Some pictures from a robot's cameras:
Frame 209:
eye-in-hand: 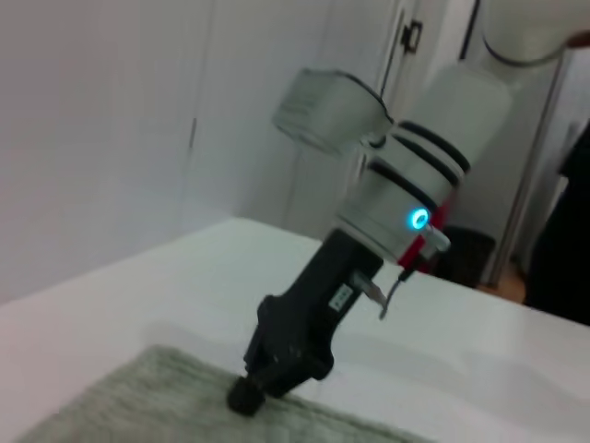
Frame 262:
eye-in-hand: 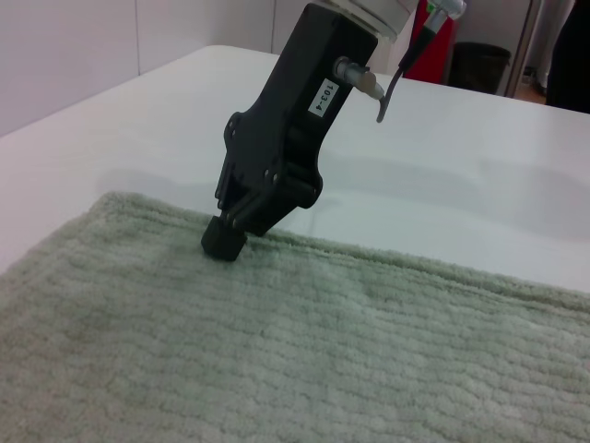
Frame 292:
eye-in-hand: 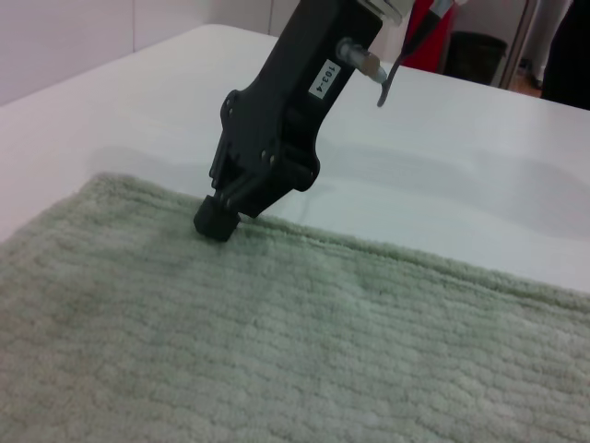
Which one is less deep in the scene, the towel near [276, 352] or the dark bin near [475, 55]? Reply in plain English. Between the towel near [276, 352] and the dark bin near [475, 55], the one closer to the camera is the towel.
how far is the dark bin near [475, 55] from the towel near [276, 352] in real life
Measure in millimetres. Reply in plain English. From the towel near [276, 352] to the dark bin near [475, 55] it is 2565 millimeters.
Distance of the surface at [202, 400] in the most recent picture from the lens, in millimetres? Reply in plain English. Looking through the camera, the surface at [202, 400] in the most recent picture is about 224 millimeters away.
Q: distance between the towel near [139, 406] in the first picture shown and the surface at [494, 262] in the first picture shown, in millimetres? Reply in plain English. The segment joining the towel near [139, 406] in the first picture shown and the surface at [494, 262] in the first picture shown has a length of 2841 millimeters.
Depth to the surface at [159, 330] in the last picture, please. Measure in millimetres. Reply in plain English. The distance between the lens and the surface at [159, 330] in the last picture is 252 millimeters.
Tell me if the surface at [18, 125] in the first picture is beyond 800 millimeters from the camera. No.
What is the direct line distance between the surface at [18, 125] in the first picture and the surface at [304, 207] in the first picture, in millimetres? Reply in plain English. The estimated distance from the surface at [304, 207] in the first picture to the surface at [18, 125] in the first picture is 723 millimeters.
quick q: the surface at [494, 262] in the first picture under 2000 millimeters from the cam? No.
